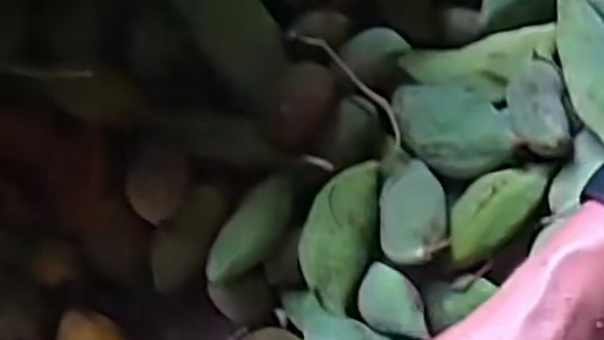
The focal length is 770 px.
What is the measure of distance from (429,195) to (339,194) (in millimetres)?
48

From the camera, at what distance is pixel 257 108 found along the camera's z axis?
1.433 feet

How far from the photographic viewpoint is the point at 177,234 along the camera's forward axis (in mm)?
420

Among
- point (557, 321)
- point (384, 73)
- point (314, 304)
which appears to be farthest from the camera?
point (384, 73)

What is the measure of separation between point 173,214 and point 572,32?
228mm

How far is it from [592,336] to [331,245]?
0.17 meters

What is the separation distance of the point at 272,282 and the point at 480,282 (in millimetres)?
111

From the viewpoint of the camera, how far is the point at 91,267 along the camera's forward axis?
0.41m

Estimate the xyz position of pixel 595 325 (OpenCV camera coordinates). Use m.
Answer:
(0.095, 0.051, 0.255)

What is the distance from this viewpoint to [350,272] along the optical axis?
1.304 feet

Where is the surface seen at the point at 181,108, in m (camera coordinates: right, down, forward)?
(-0.069, -0.035, 0.440)

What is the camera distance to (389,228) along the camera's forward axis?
0.40m

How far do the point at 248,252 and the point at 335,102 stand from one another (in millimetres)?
96

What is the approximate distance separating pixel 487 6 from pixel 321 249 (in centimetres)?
16.8

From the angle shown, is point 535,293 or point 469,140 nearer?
point 535,293

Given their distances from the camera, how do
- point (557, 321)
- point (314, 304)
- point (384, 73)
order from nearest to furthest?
1. point (557, 321)
2. point (314, 304)
3. point (384, 73)

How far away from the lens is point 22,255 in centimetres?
41.2

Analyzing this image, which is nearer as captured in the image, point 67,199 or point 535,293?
point 535,293

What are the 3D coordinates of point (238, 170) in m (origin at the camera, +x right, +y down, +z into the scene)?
(-0.037, 0.001, 0.440)

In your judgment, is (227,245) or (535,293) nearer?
(535,293)

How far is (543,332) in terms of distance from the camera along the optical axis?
0.821 feet

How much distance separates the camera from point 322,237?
404 mm

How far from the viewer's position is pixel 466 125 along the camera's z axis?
1.365 ft
